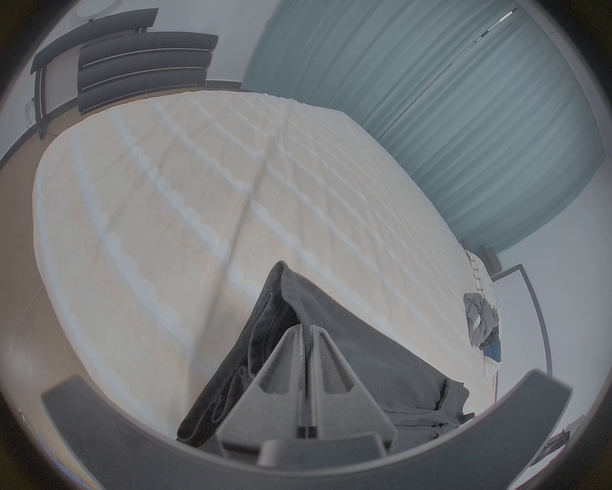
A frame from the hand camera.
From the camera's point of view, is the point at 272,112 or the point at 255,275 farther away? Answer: the point at 272,112
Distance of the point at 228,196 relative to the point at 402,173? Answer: ~100.5 cm
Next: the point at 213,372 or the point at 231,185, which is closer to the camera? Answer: the point at 213,372
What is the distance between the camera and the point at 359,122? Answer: ~120.7 cm
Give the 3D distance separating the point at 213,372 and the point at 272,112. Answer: ~53.4 cm
